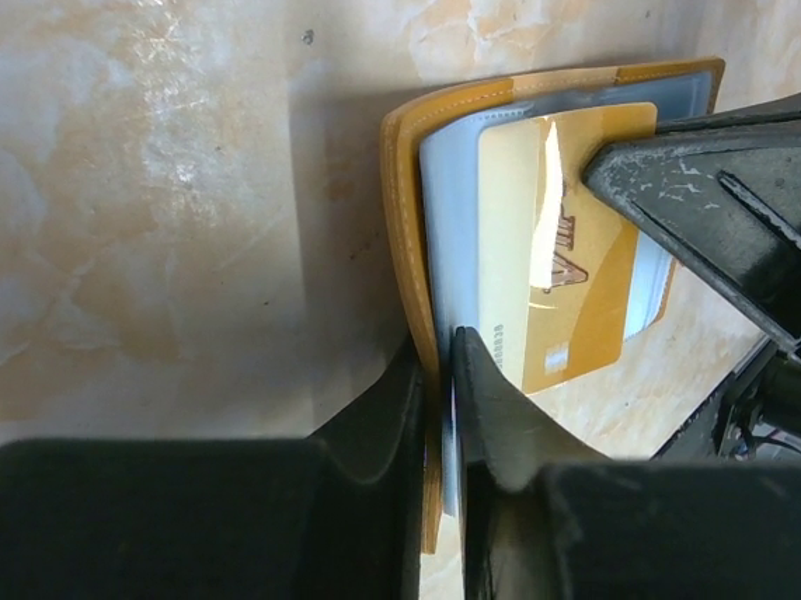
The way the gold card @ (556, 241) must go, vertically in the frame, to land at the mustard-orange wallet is up.
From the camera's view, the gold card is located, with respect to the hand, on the right.
